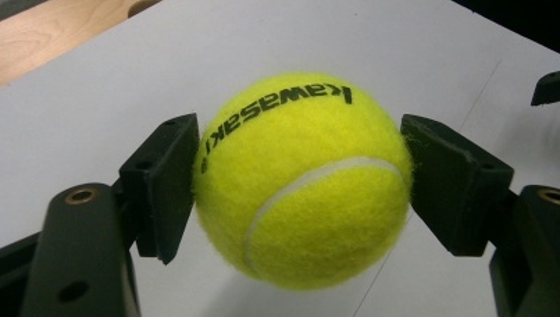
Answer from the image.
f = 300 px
<question>Q: distance between the yellow tennis ball near column 300, row 178 and the point at column 29, row 149?
A: 149.6 cm B: 41.9 cm C: 22.2 cm D: 79.2 cm</question>
<answer>C: 22.2 cm</answer>
<question>Distance of the point at column 128, row 123 relative to the point at column 541, row 149?
A: 64.6 cm B: 34.7 cm C: 18.7 cm D: 10.0 cm</question>
<answer>B: 34.7 cm</answer>
<question>Determine whether the yellow tennis ball near column 300, row 178 is located at a distance greater than 4.5 cm from the camera.
A: Yes B: No</question>
<answer>A: Yes</answer>
<question>Which is nearer to us in this shot, the point at column 29, row 149 or the point at column 485, row 36?
A: the point at column 485, row 36 B: the point at column 29, row 149</question>
<answer>B: the point at column 29, row 149</answer>
